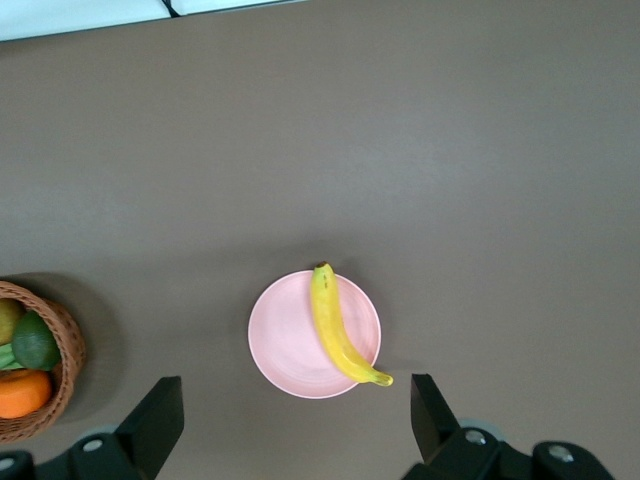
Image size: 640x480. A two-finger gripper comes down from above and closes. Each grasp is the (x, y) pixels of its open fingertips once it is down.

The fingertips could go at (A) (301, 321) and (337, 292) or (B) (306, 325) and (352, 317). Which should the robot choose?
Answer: B

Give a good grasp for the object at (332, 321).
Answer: [[310, 325], [349, 317]]

